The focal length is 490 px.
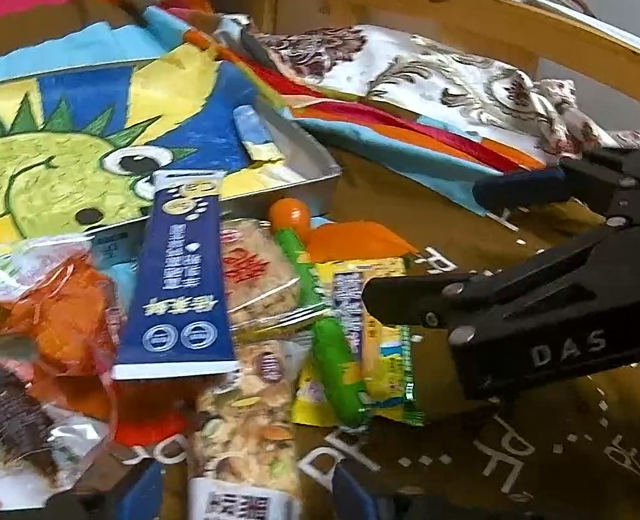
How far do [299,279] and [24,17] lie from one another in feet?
1.572

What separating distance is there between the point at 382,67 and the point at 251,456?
45.3 centimetres

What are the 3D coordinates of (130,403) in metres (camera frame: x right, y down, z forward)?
(-0.075, 0.056, 0.174)

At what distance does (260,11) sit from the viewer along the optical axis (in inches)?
29.72

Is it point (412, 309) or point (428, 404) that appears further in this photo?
point (428, 404)

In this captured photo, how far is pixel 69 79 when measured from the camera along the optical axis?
16.05 inches

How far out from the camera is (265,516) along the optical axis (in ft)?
0.413

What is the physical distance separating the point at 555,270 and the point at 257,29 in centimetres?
68.5

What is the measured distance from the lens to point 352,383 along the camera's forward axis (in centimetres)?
19.9

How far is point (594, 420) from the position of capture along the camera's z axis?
205 mm

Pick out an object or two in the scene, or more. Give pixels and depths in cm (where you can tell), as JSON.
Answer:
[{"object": "shallow tray", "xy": [311, 144], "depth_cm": 37.6}, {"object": "orange cap", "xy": [290, 216], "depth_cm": 30.4}, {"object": "orange-filled clear pouch", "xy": [60, 303]}, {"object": "long blue box", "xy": [175, 283], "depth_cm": 20.1}, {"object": "rice-cracker pack", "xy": [259, 271], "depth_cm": 23.6}]

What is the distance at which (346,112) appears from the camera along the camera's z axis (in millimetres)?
436

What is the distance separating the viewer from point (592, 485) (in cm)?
17.0

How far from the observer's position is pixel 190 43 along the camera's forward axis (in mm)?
481

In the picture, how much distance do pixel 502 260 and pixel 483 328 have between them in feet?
0.668

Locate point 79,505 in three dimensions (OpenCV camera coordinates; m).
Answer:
(-0.048, 0.048, 0.078)

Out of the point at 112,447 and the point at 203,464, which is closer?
the point at 203,464
